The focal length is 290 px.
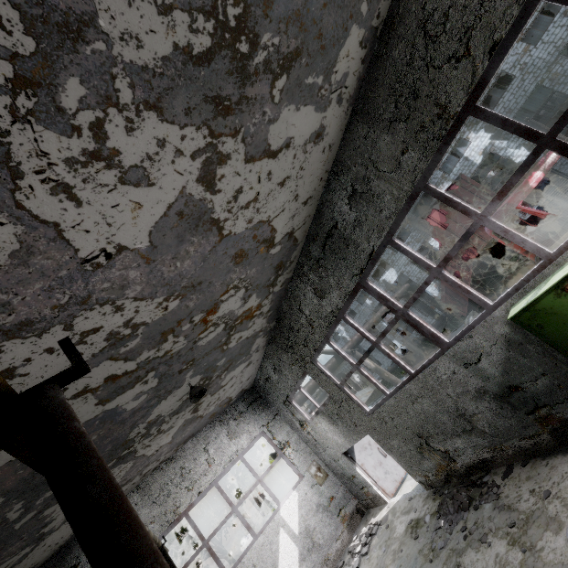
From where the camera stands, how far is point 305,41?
154 inches

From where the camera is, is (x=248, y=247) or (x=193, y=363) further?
(x=193, y=363)

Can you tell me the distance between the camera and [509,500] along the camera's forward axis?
19.1 ft

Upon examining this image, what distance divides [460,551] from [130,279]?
8.21m

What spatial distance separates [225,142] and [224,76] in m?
0.76

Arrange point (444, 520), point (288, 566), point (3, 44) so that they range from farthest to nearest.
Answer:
point (288, 566)
point (444, 520)
point (3, 44)

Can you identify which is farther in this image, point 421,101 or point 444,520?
point 444,520

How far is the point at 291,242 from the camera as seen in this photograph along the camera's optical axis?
24.3ft

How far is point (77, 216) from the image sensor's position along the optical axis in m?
3.14

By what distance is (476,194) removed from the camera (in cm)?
1265

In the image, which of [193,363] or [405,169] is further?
[193,363]

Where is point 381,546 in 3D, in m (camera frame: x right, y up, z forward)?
(2.93, -7.89, 8.70)

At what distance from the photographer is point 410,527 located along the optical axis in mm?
8153

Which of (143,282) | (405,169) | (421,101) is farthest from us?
(405,169)

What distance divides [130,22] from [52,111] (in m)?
0.99

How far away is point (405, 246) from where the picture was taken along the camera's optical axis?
620cm

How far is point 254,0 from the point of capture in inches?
122

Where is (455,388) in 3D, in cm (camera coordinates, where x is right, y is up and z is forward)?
(394, -240, 669)

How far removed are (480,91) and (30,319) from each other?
6.85m

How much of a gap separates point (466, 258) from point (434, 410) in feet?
24.4

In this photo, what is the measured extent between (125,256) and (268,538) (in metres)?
11.7

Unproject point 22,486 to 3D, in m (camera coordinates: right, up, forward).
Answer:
(-4.90, -3.78, 5.43)

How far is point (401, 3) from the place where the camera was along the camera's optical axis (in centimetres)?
454
